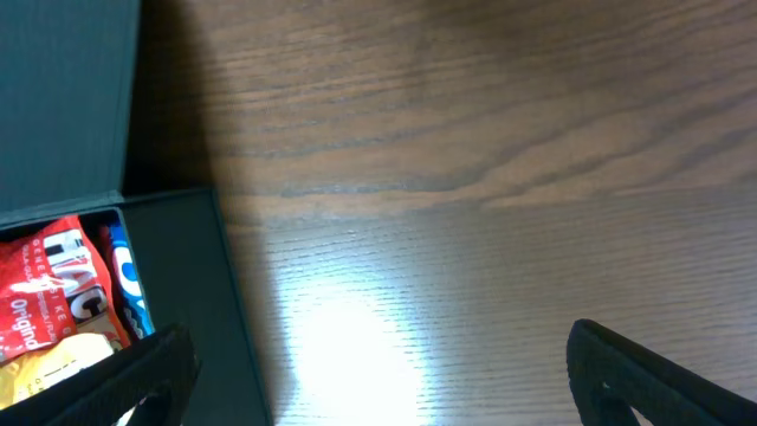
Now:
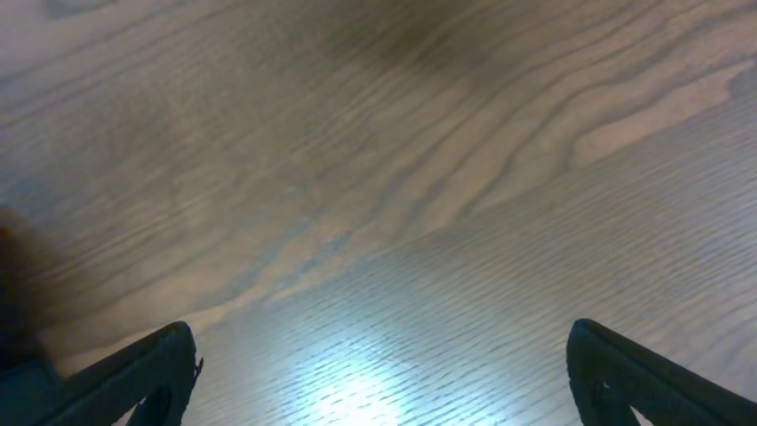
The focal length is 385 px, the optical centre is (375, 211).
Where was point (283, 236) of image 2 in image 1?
[533, 138]
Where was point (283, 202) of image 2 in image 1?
[548, 101]
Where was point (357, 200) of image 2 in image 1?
[634, 125]
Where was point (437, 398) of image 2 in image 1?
hidden
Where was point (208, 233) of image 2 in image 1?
[447, 108]
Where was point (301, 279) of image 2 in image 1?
[534, 192]
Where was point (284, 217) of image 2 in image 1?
[543, 117]
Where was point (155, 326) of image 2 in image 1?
[348, 192]
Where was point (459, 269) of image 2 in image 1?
[713, 235]
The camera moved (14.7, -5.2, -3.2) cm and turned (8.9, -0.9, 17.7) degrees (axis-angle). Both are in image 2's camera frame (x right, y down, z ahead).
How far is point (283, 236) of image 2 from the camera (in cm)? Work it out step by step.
Match in image 1: (533, 138)
Lens distortion: small
Corrected for the turn = (533, 138) rotated by (-8.9, 0.9, -17.7) degrees = (516, 153)
Shift in x = 516 - 283 = 233 px
Pixels from centre = 516 - 375 = 141 px
Depth = (focal length × move right - pixels from centre × move ahead) / shift = (385 × 14.7 - 141 × (-3.2)) / 233 = (5659.5 - (-451.2)) / 233 = 6110.7 / 233 = 26.2 cm
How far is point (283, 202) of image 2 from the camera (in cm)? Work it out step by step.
Match in image 1: (548, 101)
Lens distortion: small
Corrected for the turn = (548, 101) rotated by (-8.9, 0.9, -17.7) degrees = (517, 116)
Shift in x = 517 - 283 = 234 px
Pixels from centre = 517 - 375 = 142 px
Depth = (focal length × move right - pixels from centre × move ahead) / shift = (385 × 14.7 - 142 × (-3.2)) / 234 = (5659.5 - (-454.4)) / 234 = 6113.9 / 234 = 26.1 cm
